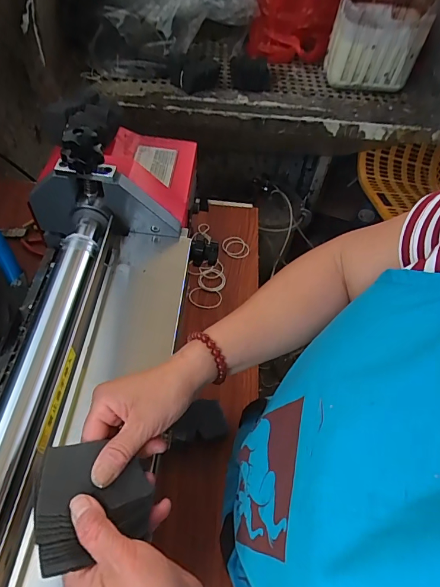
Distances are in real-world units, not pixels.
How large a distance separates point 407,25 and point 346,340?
894mm

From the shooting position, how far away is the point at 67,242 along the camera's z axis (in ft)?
1.550

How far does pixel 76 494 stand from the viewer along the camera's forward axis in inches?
11.53

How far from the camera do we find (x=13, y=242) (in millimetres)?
748

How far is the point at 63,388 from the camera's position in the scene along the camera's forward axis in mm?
387

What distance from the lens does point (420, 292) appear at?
234 millimetres

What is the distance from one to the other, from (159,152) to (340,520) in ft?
1.969

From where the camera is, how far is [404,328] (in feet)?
0.754

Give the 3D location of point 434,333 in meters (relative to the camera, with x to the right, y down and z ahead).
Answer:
(0.115, 0.021, 0.211)

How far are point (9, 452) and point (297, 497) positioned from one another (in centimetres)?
27.9

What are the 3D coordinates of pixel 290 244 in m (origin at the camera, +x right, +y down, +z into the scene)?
(0.250, -0.174, 1.400)

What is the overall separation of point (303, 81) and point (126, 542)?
1.142 m

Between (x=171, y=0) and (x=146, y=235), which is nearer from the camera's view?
(x=146, y=235)

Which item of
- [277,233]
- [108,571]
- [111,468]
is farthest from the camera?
[277,233]

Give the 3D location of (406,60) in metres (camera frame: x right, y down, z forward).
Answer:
(0.426, -0.533, 0.899)

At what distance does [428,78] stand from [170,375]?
0.997 metres

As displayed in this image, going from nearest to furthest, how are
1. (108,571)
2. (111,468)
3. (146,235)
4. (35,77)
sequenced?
1. (108,571)
2. (111,468)
3. (146,235)
4. (35,77)

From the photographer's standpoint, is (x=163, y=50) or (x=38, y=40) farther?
(x=163, y=50)

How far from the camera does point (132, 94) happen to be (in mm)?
929

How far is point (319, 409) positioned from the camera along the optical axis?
0.243 m

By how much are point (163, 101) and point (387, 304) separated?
0.858 m

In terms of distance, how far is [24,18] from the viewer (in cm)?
76.3

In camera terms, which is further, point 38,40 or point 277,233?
point 277,233
